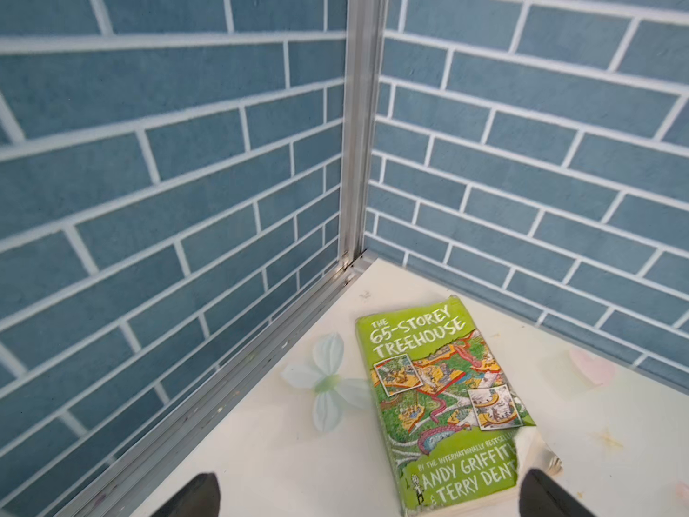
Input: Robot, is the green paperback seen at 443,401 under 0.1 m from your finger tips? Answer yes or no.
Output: no
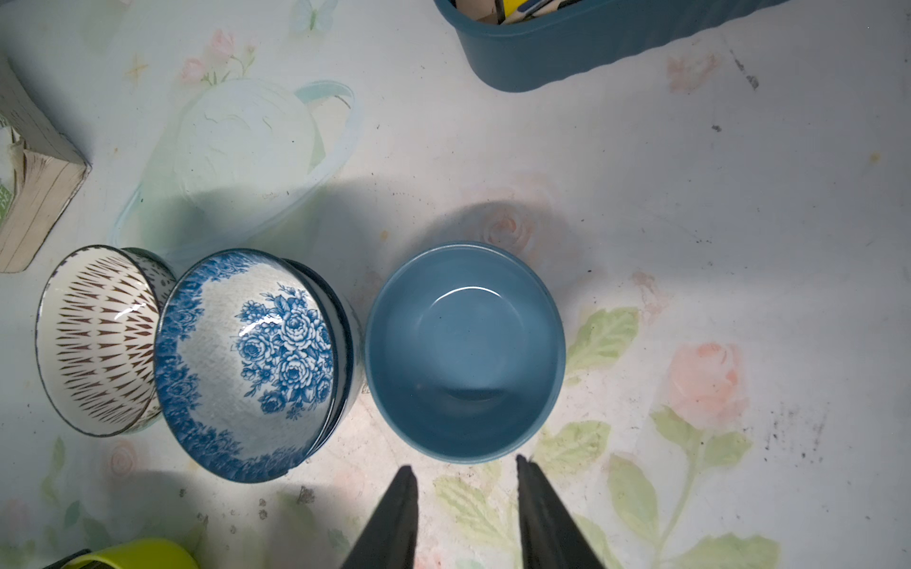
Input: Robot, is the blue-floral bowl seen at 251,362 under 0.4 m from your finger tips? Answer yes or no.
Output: yes
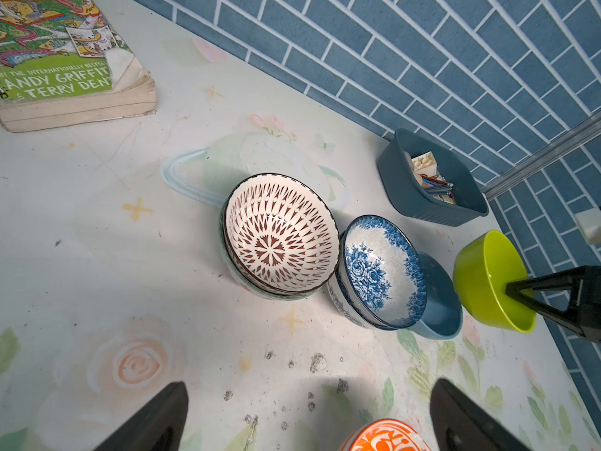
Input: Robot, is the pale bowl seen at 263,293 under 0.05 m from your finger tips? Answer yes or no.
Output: no
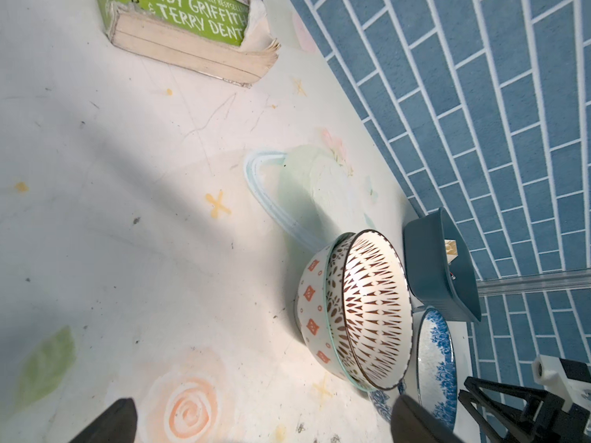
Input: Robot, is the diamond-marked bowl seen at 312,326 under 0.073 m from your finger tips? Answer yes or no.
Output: no
